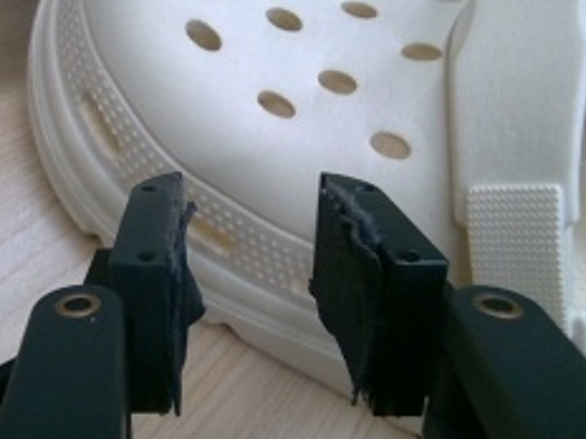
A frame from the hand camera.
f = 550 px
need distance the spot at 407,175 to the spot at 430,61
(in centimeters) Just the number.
4.1

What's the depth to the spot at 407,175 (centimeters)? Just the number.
11.6

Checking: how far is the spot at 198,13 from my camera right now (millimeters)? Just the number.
121

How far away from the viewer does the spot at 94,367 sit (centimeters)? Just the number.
5.9

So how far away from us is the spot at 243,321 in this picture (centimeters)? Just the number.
15.2

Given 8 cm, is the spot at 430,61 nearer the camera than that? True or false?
false

